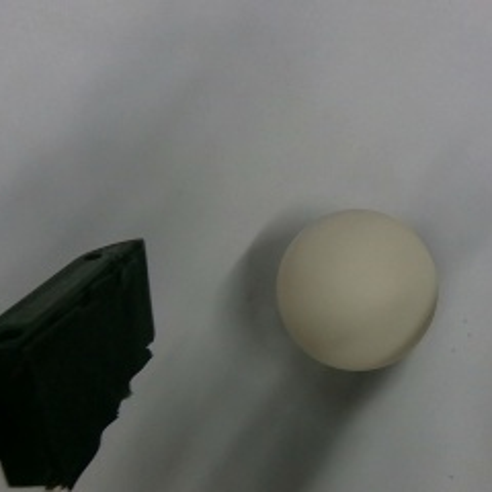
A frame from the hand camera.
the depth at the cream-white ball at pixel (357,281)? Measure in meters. Its depth is about 0.095 m.
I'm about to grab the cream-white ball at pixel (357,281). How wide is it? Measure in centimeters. About 3.7 cm.
